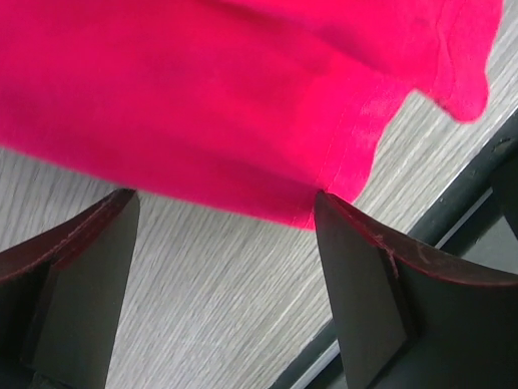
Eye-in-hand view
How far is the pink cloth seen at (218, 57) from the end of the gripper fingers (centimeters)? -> 5.4
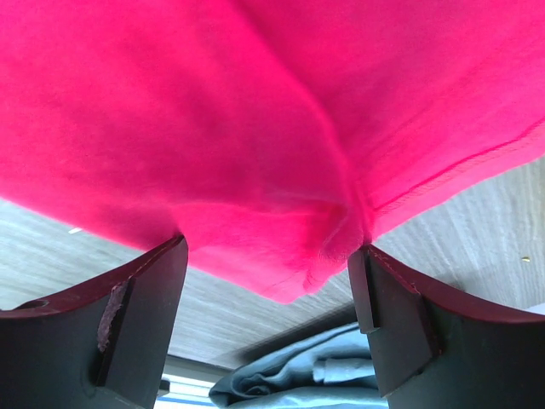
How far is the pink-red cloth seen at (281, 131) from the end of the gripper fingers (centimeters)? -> 5.5
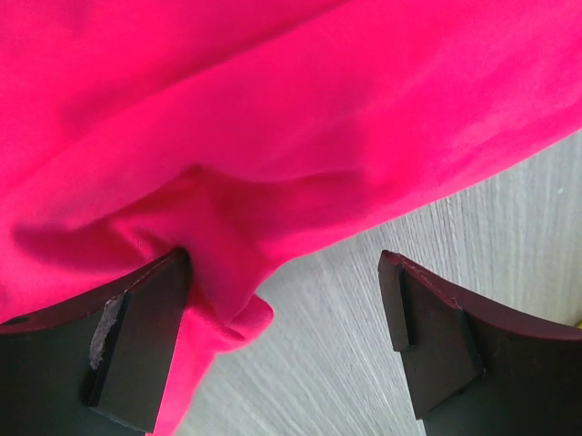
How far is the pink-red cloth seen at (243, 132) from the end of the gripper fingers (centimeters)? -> 5.5
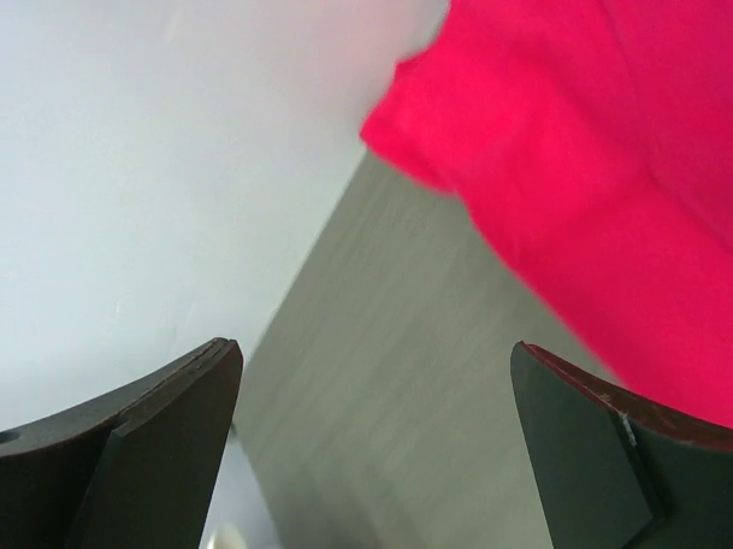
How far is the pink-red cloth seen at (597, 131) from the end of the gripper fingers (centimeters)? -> 22.0
